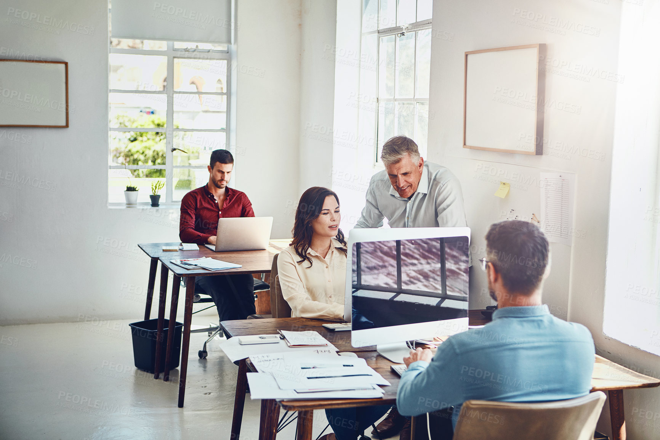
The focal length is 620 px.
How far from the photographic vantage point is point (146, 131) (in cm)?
554

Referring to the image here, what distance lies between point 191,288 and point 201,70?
2.65 metres

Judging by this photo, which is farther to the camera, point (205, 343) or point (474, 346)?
point (205, 343)

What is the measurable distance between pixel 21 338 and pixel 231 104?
104 inches

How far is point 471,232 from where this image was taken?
3.39 meters

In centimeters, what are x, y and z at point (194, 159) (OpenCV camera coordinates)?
(-124, -55, 570)

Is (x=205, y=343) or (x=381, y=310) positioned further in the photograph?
(x=205, y=343)

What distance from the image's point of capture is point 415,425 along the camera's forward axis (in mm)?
2082

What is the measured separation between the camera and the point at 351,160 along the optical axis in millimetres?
5145

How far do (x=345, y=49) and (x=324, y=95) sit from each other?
1.36ft

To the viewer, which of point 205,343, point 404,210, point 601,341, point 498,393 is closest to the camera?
point 498,393

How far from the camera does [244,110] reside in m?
5.59

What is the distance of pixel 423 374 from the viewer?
5.83 ft

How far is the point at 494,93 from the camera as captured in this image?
10.2 ft

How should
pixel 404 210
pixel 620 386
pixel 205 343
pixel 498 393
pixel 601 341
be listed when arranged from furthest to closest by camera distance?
1. pixel 205 343
2. pixel 404 210
3. pixel 601 341
4. pixel 620 386
5. pixel 498 393

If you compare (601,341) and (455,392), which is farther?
(601,341)

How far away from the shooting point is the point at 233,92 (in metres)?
5.68

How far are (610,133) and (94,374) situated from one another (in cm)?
348

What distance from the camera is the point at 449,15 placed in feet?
11.6

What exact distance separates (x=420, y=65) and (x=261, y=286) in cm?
196

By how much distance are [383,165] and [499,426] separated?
3.37 meters

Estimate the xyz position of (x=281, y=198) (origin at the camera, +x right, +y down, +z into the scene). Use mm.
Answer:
(-450, -198, 5809)

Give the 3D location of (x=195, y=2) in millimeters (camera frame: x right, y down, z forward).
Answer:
(-1176, -1894, 5426)
